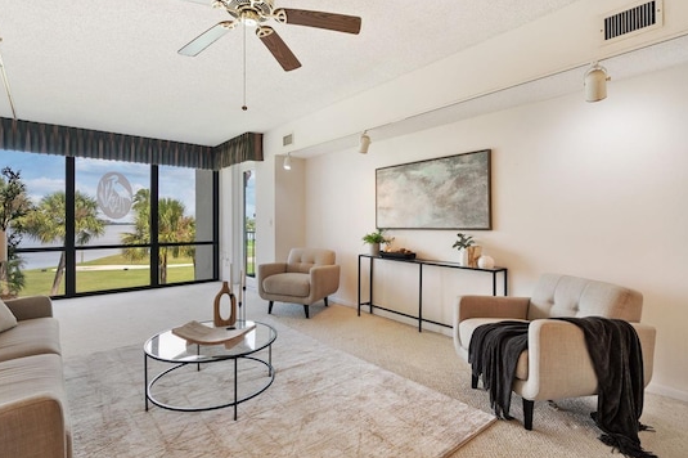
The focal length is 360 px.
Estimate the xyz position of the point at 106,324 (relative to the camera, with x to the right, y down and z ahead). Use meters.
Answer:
(-2.76, 1.10, 4.09)

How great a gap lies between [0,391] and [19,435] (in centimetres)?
65

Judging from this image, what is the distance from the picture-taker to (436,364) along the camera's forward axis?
3039mm

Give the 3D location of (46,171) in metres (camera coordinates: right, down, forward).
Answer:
(-4.48, -0.86, 5.24)

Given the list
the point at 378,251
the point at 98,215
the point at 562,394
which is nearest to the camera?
the point at 562,394

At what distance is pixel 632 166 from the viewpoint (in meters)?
2.69

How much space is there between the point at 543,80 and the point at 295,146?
321 centimetres

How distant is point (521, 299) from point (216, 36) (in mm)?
2803

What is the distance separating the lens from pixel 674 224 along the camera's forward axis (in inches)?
99.2

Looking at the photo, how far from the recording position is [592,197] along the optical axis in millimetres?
2880

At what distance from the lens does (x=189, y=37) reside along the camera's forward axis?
2.72 m

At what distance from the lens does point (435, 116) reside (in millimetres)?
3511

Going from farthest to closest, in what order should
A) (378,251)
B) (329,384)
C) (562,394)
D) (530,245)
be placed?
(378,251), (530,245), (329,384), (562,394)

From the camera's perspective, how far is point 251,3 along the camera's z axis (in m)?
1.80

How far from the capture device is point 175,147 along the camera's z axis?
6249mm

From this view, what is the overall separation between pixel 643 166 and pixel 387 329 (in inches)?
104

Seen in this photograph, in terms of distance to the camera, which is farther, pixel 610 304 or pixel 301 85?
pixel 301 85

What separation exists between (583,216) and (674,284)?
0.71 m

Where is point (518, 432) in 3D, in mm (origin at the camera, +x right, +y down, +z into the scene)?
(980, 1146, 2081)

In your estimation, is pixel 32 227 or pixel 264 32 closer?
pixel 264 32

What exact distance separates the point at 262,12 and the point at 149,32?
1298mm

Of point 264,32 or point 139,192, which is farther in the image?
point 139,192

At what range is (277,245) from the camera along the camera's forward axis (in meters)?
5.47
